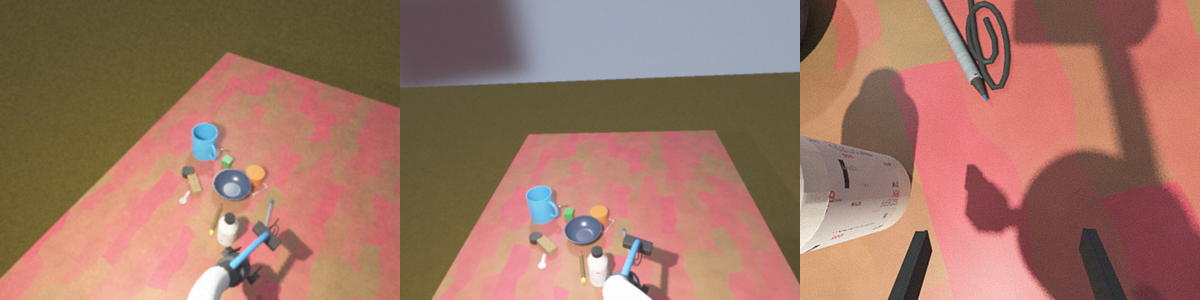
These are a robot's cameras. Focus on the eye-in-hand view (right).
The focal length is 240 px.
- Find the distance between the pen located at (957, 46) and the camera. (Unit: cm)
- about 16.2 centimeters
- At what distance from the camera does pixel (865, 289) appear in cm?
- about 15.4 centimeters
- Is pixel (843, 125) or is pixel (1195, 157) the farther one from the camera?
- pixel (843, 125)
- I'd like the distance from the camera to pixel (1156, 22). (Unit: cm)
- about 15.8 centimeters
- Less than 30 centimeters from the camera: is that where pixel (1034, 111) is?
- yes
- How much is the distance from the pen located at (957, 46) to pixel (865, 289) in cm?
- about 17.1 centimeters
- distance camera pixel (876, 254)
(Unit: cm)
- about 15.7 centimeters
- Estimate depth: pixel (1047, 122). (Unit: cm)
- about 15.6 centimeters
